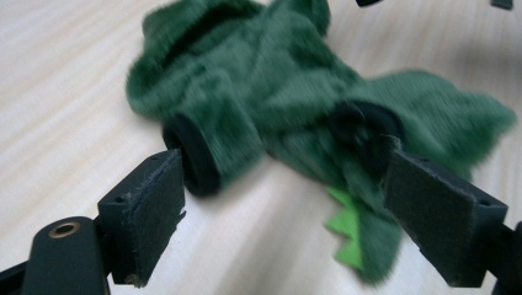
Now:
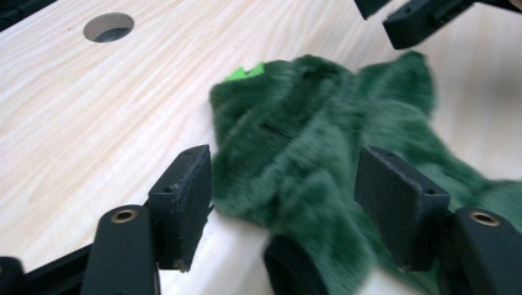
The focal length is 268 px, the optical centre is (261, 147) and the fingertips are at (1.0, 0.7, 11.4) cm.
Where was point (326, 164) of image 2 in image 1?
[227, 64]
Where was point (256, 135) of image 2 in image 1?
[172, 48]
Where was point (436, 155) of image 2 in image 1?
[324, 59]
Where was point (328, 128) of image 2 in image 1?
[237, 43]
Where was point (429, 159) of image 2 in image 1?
[318, 62]
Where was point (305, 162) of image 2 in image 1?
[211, 65]
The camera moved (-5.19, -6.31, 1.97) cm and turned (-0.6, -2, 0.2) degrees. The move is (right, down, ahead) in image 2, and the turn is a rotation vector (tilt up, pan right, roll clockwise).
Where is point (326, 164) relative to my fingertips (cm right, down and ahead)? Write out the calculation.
Match in image 1: (227, 64)
Lens distortion: small
Corrected for the turn = (227, 64) rotated by (0.6, 2, -0.2) degrees = (236, 61)
Parallax in y = 61 - 164 = -103 px
Pixels from centre = 61 - 147 = -86 px
Depth = (focal length * move down - pixels from centre * move ahead) / parallax = (268 * (-6.31) - (-86) * 1.97) / (-103) = (-1691.08 - (-169.42)) / (-103) = -1521.66 / (-103) = 14.8 cm
Right of the camera = (x - centre x) * depth / focal length = (326 - 261) * 14.8 / 268 = 3.6 cm
Down from the camera = (y - centre y) * depth / focal length = (164 - 147) * 14.8 / 268 = 0.9 cm
Offset = (right, down, depth) - fingertips = (3.6, 0.9, 14.8) - (1.0, 0.7, 11.4) = (2.6, 0.2, 3.4) cm
Between the fingers? no
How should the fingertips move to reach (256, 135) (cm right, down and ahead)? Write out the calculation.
Match in image 1: (172, 48)
Lens distortion: small
Corrected for the turn = (172, 48) rotated by (0.6, 2, -0.2) degrees = (182, 46)
Parallax in y = 46 - 135 = -89 px
Pixels from centre = 46 - 147 = -101 px
Depth = (focal length * move down - pixels from centre * move ahead) / parallax = (268 * (-6.31) - (-101) * 1.97) / (-89) = (-1691.08 - (-198.97)) / (-89) = -1492.11 / (-89) = 16.8 cm
Right of the camera = (x - centre x) * depth / focal length = (256 - 261) * 16.8 / 268 = -0.3 cm
Down from the camera = (y - centre y) * depth / focal length = (135 - 147) * 16.8 / 268 = -0.8 cm
Offset = (right, down, depth) - fingertips = (-0.3, -0.8, 16.8) - (1.0, 0.7, 11.4) = (-1.3, -1.5, 5.4) cm
Between the fingers? no
